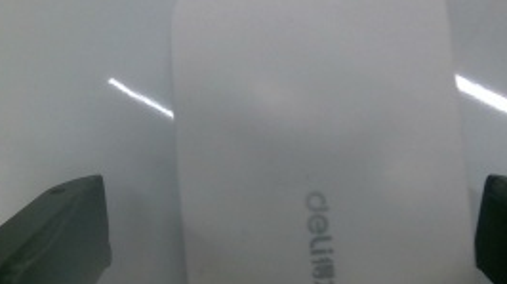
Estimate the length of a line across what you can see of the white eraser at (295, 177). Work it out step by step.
True span ≈ 7.2 cm
Edge pixels: (182, 189), (462, 161)
Span in the image = √((462 − 182)² + (189 − 161)²) = 281 px
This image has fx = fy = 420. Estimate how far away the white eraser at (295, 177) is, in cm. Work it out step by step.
Distance = focal length × true span ÷ span in the image = 420 × 7.2 ÷ 281 = 10.8 cm
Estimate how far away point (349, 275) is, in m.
0.10
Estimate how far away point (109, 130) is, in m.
0.12
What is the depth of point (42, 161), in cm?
12.9
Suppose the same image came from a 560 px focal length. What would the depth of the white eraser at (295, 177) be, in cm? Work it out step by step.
Distance = focal length × true span ÷ span in the image = 560 × 7.2 ÷ 281 = 14.3 cm
